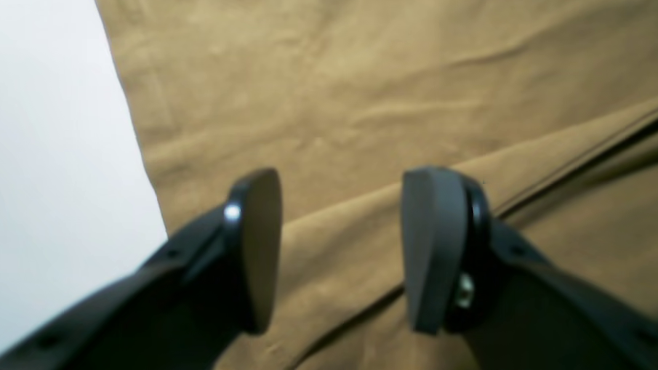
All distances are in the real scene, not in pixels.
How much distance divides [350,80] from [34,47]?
0.576 feet

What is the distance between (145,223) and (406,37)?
0.164 m

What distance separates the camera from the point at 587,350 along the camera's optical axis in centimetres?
5.6

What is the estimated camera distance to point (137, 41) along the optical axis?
0.224m

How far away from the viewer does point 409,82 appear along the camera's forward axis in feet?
0.667

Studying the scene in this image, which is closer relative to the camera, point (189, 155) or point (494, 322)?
point (494, 322)

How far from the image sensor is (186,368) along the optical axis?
8.0cm

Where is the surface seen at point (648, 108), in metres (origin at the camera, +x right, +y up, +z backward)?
(0.152, 0.036, -0.181)

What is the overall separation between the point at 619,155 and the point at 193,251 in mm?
196

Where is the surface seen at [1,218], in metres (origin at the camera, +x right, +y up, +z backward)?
(-0.174, -0.018, -0.218)

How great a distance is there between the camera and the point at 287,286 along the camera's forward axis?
18.9 centimetres

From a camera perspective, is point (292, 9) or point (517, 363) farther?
point (292, 9)

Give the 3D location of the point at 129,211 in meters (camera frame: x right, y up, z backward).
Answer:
(-0.103, -0.014, -0.209)

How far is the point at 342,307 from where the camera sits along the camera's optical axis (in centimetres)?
18.3

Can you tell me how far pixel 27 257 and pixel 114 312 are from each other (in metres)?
0.195

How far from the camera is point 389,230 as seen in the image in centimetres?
18.9

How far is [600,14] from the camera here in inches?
7.84

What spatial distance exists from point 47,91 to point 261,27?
0.122 metres

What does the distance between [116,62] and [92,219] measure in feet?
0.279

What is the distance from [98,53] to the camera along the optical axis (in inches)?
8.88
